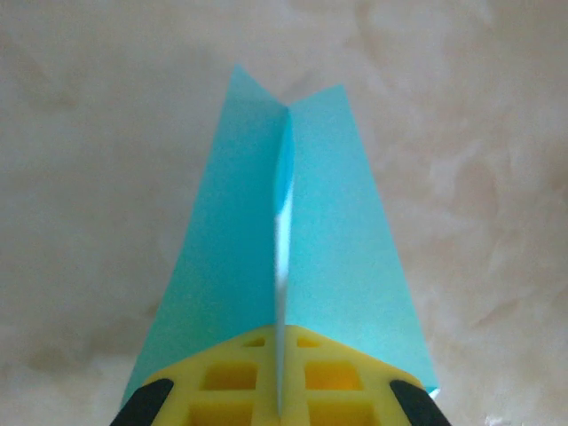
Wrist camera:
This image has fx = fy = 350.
What's the depth to the point at (103,301)? Round it.

That's 0.11 meters.

Which has the larger distance to the camera, the point at (65,258) or the point at (563,151)?

That would be the point at (563,151).

What is the distance between the point at (392,193) and the point at (563,151), measured point to point? Round it.

Somewhere around 0.08 meters.

Camera distance of the point at (285,190)? Round it.

The depth is 0.11 meters.

How far away from the viewer does the point at (400,90) sit? Round it.

It's roughly 0.13 meters from the lens.

Camera distance of the point at (149,259)? Round it.

0.11 meters.

